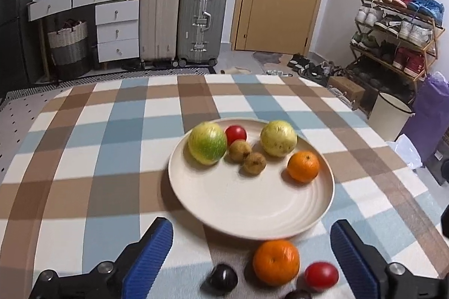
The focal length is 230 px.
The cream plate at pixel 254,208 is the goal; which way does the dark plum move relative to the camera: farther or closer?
farther
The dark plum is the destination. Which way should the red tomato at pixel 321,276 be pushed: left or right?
left
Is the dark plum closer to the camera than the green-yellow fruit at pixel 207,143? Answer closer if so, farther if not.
closer
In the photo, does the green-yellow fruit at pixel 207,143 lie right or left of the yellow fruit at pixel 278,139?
left
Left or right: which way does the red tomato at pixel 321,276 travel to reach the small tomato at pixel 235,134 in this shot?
left
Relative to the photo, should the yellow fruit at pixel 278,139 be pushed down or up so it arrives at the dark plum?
down
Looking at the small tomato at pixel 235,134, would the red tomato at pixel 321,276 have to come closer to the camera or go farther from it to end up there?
farther
